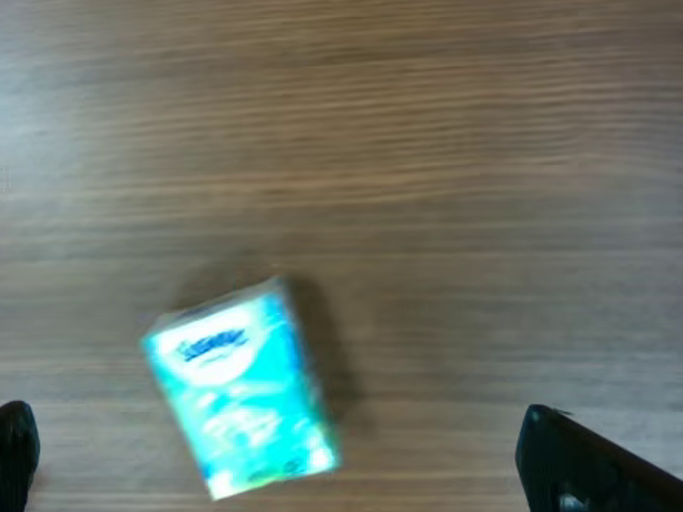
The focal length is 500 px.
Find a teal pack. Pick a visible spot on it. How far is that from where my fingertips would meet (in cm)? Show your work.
Where the fingertips would meet: pixel (276, 427), depth ≈ 9.5 cm
Teal pack: pixel (225, 353), depth ≈ 17.9 cm
Ahead = object depth - fingertip depth = 17.9 - 9.5 = 8.4 cm
Right of the fingertips ≈ -1.8 cm
Down from the fingertips ≈ 0.4 cm
Distance = √(ahead² + right² + down²) = √(8.4² + (-1.8)² + 0.4²) = 8.6 cm
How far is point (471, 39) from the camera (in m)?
0.177
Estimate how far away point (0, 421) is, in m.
0.084
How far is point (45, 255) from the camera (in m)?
0.209
